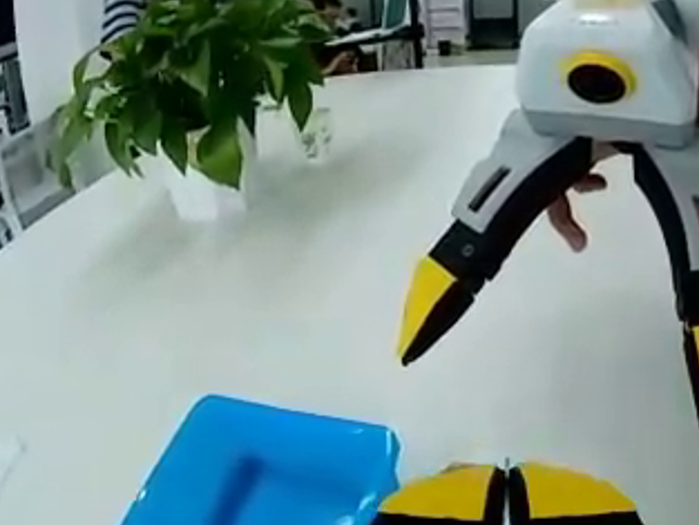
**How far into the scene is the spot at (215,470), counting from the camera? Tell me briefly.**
251 mm from the camera.

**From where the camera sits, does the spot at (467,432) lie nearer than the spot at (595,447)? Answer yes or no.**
No

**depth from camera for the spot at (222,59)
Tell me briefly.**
The depth is 477 mm.

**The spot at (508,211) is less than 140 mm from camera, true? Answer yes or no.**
No

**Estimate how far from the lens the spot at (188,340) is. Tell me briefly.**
It's about 402 mm away.

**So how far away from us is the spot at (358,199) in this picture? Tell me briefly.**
I'd say 593 mm.

